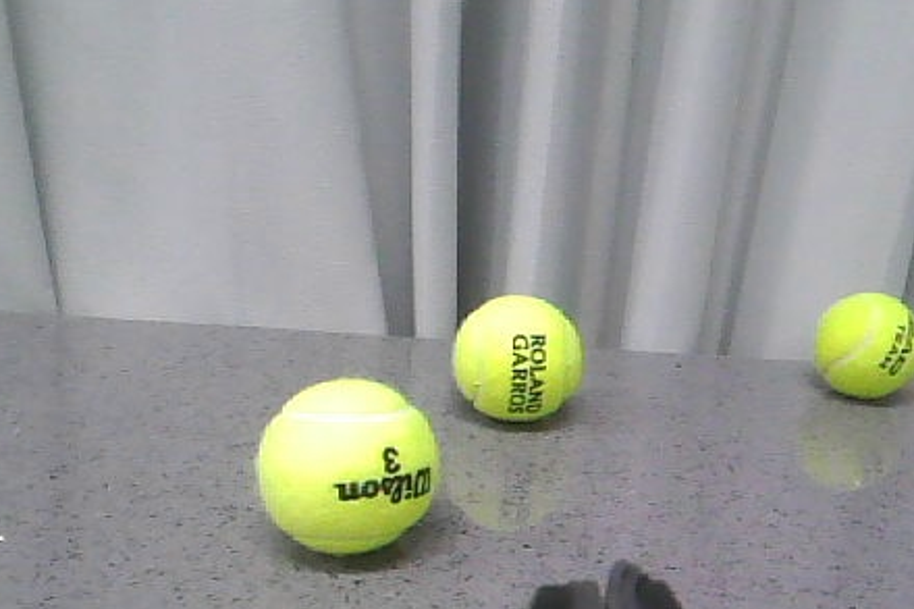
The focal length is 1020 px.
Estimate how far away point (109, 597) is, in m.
0.356
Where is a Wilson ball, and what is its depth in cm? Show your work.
Position in the image: (345, 454)
Endpoints: (283, 531), (409, 404)
Apparent size = √((409 - 283)² + (531 - 404)²) = 179 px
Actual size ≈ 6.5 cm
Depth = focal length · actual size / apparent size = 1020 · 6.5 / 179 = 37.0 cm
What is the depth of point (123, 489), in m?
0.427
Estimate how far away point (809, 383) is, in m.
0.655
